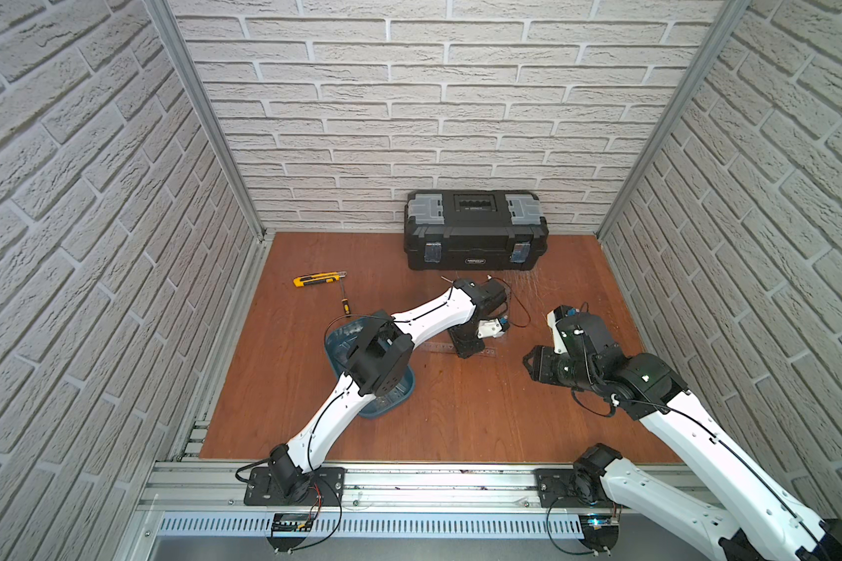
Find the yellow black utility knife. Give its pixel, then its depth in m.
(321, 277), 1.107 m
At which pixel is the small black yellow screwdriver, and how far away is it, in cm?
(347, 308), 102.2 cm
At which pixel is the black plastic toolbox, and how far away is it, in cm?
(470, 229), 99.5 cm
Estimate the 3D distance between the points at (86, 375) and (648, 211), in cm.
134.5
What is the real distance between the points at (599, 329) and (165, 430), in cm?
92.6
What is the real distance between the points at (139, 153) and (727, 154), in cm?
122.0
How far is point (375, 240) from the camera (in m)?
1.22
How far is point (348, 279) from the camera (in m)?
1.10
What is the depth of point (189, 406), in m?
0.90
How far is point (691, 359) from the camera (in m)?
0.87
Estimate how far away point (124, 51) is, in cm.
67.4
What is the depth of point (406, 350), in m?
0.58
